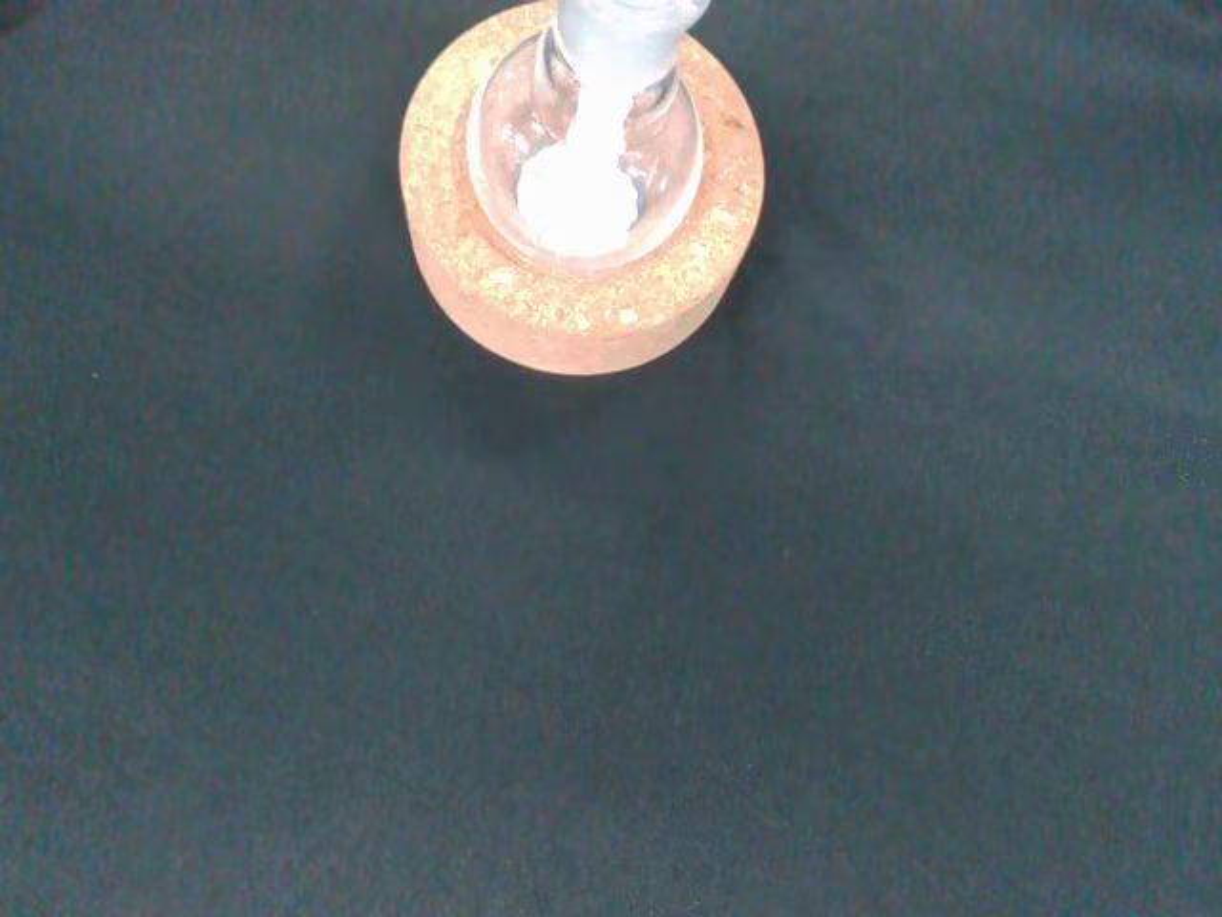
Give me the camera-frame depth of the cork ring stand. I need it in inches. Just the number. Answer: 9.6
